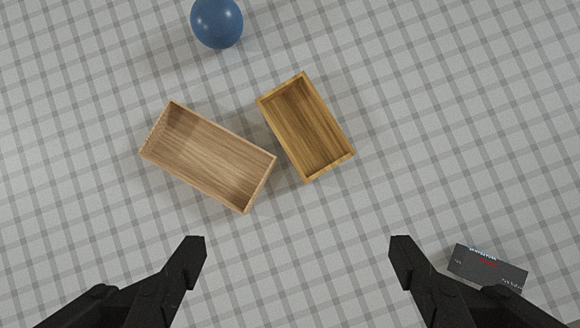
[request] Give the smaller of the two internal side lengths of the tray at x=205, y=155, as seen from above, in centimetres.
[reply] 6.6 centimeters
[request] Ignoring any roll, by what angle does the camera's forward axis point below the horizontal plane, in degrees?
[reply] 84 degrees
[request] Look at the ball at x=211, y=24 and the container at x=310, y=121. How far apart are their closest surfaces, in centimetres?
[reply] 6.7 centimeters
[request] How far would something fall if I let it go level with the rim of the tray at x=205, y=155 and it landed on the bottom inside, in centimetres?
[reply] 1.9 centimeters
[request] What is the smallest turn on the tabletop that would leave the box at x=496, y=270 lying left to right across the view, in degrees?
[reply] 22 degrees
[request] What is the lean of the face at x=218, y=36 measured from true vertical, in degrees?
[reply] 27 degrees
